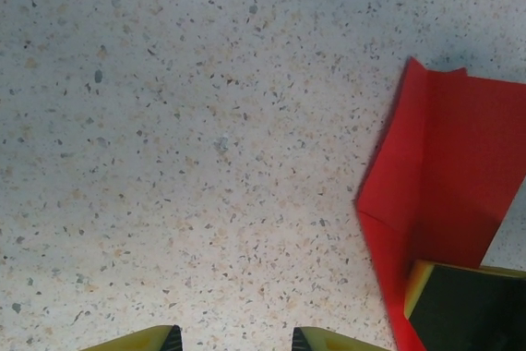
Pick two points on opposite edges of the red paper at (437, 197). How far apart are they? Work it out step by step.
Actual size ~ 15.8 cm
Endpoints: (391, 321), (482, 79)
Size in the image = sqrt((482 - 391)**2 + (321 - 79)**2) = 259 px
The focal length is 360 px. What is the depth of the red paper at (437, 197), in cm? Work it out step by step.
Depth = focal length * actual size / size in the image = 360 * 15.8 / 259 = 22.0 cm
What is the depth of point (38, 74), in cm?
14.9
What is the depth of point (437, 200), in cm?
22.0
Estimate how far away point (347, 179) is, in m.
0.209
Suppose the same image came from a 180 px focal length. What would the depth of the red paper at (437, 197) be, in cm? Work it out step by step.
Depth = focal length * actual size / size in the image = 180 * 15.8 / 259 = 11.0 cm
